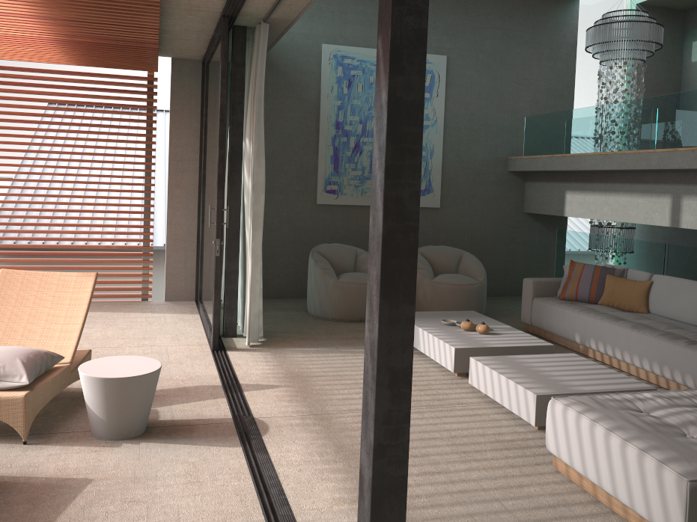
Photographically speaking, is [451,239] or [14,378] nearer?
[14,378]

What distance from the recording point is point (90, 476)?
11.2ft

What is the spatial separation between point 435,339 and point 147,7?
3.51m

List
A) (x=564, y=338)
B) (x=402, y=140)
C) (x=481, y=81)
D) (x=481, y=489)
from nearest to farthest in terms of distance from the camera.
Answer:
(x=402, y=140)
(x=481, y=489)
(x=564, y=338)
(x=481, y=81)

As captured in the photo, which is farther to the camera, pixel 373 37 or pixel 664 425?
pixel 373 37

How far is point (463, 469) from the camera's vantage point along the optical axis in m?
3.67

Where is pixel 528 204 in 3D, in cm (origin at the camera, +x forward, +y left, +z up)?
(926, -252, 79)

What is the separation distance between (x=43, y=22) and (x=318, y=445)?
4106 mm

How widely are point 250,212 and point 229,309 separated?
3.19 ft

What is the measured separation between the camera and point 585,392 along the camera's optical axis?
14.1 feet

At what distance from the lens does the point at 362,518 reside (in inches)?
86.6

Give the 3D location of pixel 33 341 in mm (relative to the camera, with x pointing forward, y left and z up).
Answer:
(4445, 2109, -536)

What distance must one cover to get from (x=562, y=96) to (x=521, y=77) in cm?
71

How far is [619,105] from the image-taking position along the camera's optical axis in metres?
7.31

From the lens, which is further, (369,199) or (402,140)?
(369,199)

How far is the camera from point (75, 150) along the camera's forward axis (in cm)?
1338

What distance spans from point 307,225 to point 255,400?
416 centimetres

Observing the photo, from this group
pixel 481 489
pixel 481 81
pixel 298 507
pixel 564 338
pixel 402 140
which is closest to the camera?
pixel 402 140

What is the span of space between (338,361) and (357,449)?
6.07 feet

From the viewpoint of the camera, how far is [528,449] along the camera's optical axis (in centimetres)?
398

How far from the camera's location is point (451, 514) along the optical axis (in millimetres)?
3171

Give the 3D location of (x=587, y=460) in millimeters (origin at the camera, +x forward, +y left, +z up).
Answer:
(3362, -1175, -978)

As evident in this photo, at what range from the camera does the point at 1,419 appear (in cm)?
374
